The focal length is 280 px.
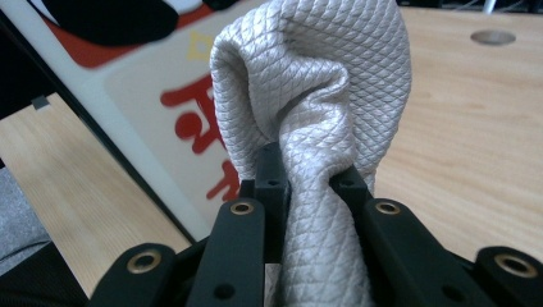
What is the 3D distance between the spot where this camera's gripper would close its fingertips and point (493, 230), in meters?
0.171

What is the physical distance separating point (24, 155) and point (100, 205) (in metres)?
0.182

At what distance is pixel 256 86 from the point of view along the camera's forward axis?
86mm

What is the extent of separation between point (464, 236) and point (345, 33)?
0.595ft

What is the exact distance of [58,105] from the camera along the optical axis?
0.449m

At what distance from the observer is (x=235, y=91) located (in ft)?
0.301

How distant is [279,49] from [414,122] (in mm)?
243

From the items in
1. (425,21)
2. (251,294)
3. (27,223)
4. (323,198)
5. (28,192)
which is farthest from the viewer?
(27,223)

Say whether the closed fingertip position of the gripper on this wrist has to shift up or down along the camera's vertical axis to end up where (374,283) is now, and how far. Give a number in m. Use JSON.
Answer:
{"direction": "down", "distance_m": 0.023}

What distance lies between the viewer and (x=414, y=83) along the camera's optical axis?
326mm

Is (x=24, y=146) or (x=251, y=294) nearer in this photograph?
(x=251, y=294)

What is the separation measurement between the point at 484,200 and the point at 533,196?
3.3 centimetres

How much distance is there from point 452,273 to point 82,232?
29.2cm

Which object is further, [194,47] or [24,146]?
[24,146]

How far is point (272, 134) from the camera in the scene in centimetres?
10.5

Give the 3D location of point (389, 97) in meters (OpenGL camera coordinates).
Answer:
(0.041, 0.019, -0.096)

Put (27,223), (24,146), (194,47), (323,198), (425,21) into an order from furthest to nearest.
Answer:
(27,223), (425,21), (24,146), (194,47), (323,198)

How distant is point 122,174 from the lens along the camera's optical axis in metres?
0.299

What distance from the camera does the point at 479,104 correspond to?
0.927 ft

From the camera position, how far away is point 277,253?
79mm

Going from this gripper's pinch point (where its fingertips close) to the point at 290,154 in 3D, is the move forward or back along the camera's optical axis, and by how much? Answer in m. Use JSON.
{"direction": "back", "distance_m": 0.023}

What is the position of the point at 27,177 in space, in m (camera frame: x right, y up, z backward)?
(-0.287, -0.028, -0.326)

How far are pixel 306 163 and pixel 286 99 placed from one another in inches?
0.86

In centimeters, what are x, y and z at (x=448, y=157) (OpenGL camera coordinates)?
(15.5, -0.4, -24.1)

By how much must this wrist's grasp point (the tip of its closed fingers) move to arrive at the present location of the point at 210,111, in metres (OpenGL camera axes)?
(-0.053, 0.037, -0.092)

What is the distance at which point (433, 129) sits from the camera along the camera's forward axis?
0.881 ft

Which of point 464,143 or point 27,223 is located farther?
point 27,223
